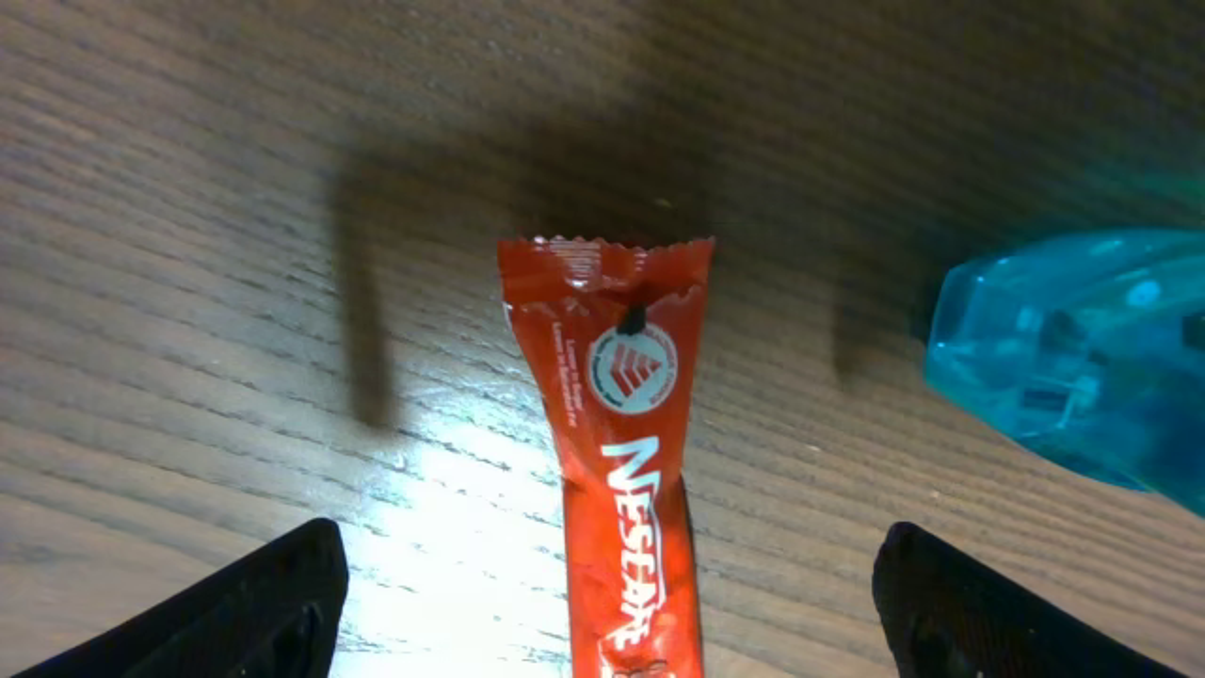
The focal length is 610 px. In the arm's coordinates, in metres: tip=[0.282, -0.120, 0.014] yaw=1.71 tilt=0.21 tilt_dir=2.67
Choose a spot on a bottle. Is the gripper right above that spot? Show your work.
Bottle: pixel (1064, 355)
Spot straight below the gripper: (592, 508)
Error right in the picture ≈ 0.071 m
Error up in the picture ≈ 0.031 m
Picture right, in the arm's axes = (cos(yaw), sin(yaw)) = (cos(1.71), sin(1.71)) = (-0.139, 0.990)
Picture up, in the arm's axes = (-sin(yaw), cos(yaw)) = (-0.990, -0.139)
Move = error right × picture right + error up × picture up = 0.071 × (-0.139, 0.990) + 0.031 × (-0.990, -0.139) = (-0.041, 0.066) m
Target = tip + move = (0.282, -0.120) + (-0.041, 0.066) = (0.241, -0.054) m
Distance to move = √((-0.041)² + 0.066²) = 0.078 m
Lined up (within 0.02 m)? 0.078 ≥ 0.02, so no
